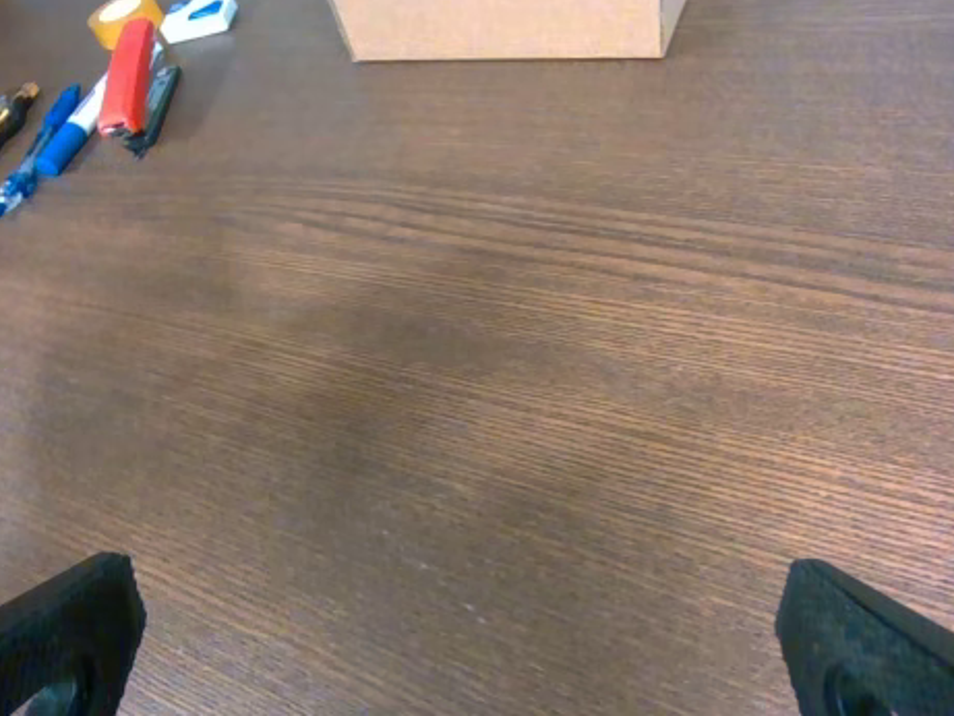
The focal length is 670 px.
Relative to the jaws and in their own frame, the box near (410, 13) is 31 mm left, 83 mm up and 350 mm forward.
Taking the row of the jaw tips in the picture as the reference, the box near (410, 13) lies above it.
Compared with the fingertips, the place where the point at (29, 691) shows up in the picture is lower.
